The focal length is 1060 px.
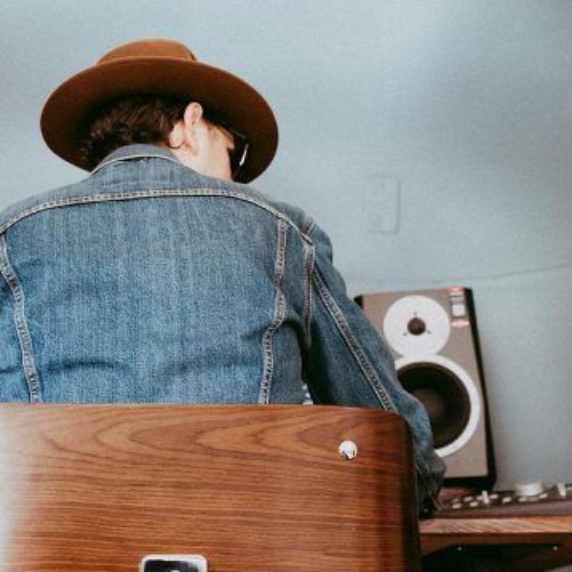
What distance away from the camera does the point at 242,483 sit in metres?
0.80

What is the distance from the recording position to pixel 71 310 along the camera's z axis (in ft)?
3.26

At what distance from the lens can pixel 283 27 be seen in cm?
253

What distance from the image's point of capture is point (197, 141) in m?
1.37

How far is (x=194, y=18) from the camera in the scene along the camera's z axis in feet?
8.18

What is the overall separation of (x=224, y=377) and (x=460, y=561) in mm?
1074

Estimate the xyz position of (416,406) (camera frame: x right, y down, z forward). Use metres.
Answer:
(0.13, 0.12, 1.11)

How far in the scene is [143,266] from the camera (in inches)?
39.6

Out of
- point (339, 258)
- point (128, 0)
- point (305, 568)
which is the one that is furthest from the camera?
point (339, 258)

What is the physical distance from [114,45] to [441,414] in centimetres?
117

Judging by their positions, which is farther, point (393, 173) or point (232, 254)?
point (393, 173)

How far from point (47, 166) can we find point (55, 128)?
115cm

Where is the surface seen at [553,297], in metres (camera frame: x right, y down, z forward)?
(0.69, 0.03, 2.80)

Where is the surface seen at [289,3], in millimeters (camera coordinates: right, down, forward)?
(10, -668, 2475)

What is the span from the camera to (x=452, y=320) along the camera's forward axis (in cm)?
251

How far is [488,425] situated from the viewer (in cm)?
241

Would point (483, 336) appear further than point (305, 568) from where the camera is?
Yes

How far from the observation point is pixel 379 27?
8.33ft

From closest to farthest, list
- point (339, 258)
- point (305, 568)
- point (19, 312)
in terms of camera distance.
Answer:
point (305, 568)
point (19, 312)
point (339, 258)

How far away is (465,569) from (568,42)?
4.04 feet

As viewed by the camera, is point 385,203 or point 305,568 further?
point 385,203

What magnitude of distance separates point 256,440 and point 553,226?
2.09 meters

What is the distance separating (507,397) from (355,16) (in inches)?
41.4
